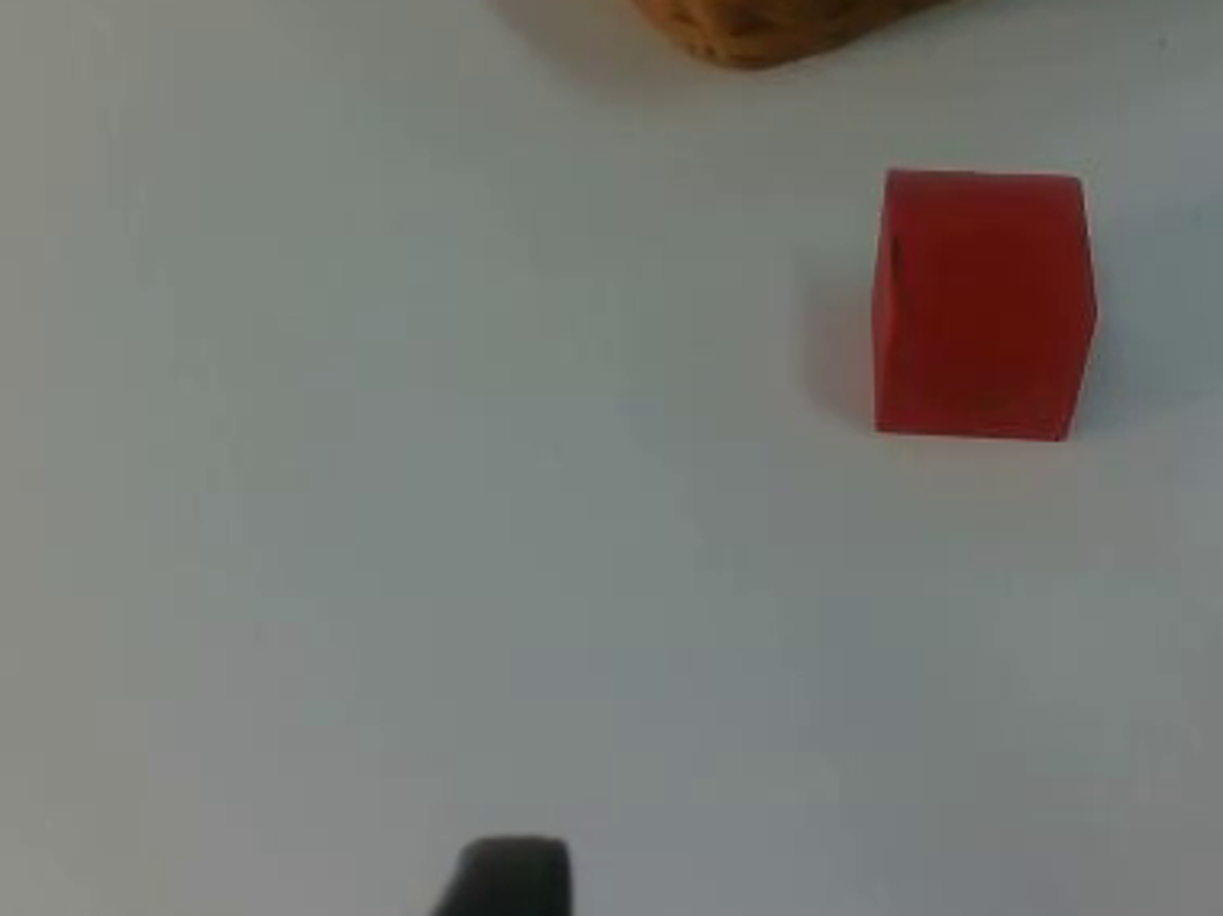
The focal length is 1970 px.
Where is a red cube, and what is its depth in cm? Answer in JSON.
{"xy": [982, 308], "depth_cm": 47.3}
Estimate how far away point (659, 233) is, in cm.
55.8
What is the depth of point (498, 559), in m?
0.48
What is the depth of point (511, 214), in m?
0.56
